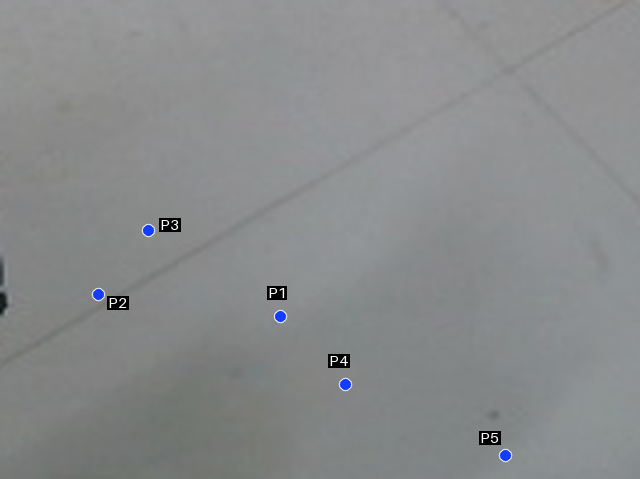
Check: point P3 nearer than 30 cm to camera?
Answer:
Yep.
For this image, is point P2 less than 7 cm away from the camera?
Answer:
Nope.
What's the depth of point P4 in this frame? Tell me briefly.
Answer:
In camera coordinates, point P4 has a depth of 14.1 cm.
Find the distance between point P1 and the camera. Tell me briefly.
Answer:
Seen from the camera, point P1 lies at a depth of 14.5 cm.
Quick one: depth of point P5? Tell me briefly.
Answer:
The camera sees point P5 at a depth of 14.0 cm.
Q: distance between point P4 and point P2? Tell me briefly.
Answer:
Measured in 3D, the distance from point P4 to point P2 is 4.7 cm.
